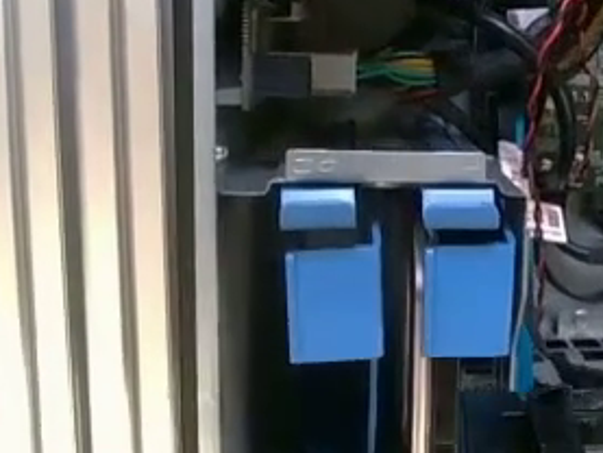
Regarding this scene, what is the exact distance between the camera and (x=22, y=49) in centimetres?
33.3

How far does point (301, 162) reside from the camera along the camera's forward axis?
0.189 m

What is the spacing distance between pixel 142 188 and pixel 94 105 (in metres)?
0.036

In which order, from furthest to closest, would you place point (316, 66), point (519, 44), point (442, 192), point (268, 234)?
point (519, 44) → point (316, 66) → point (268, 234) → point (442, 192)

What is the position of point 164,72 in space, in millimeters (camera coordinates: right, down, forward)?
(-51, -58, 334)

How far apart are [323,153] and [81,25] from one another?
0.176m

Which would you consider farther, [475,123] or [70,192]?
[70,192]

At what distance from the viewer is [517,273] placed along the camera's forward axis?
19.6 cm

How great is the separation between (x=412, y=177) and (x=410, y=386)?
0.053 metres

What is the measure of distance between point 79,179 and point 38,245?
30 mm

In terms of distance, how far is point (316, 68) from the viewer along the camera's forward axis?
0.233 m

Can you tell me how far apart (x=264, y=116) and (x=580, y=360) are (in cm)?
17.3

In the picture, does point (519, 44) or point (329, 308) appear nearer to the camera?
point (329, 308)

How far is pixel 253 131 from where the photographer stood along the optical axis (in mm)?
209

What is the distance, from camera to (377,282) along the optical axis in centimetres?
19.4

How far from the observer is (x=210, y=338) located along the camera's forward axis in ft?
0.594

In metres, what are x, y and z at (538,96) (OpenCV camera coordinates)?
(0.075, -0.041, 0.264)

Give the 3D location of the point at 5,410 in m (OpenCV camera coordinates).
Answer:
(-0.113, 0.070, 0.361)

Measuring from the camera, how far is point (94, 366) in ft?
1.170

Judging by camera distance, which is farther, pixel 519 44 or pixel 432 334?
pixel 519 44

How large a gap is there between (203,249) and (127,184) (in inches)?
6.68

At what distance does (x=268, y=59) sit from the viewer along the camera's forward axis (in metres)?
0.202

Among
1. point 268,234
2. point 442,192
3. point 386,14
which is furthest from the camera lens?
point 386,14
